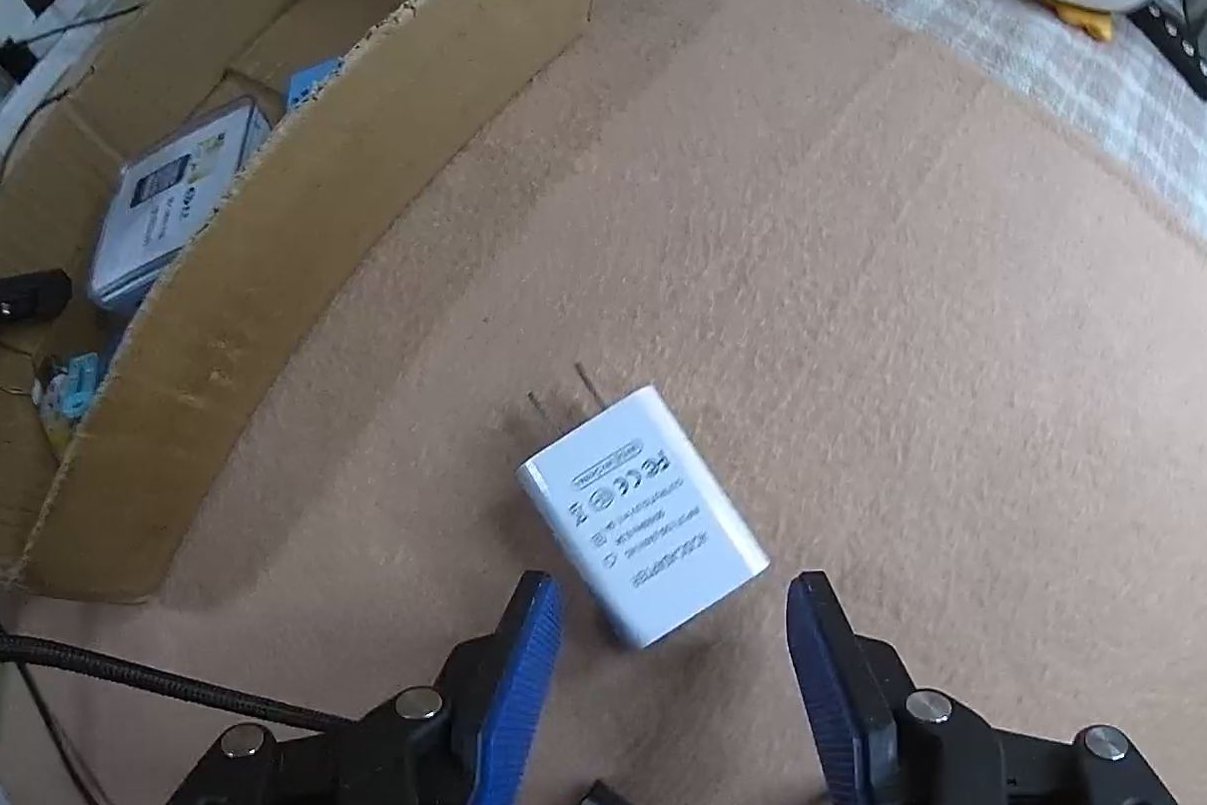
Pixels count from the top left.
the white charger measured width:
3.3 cm.
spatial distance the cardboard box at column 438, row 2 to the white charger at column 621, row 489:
12.6 cm.
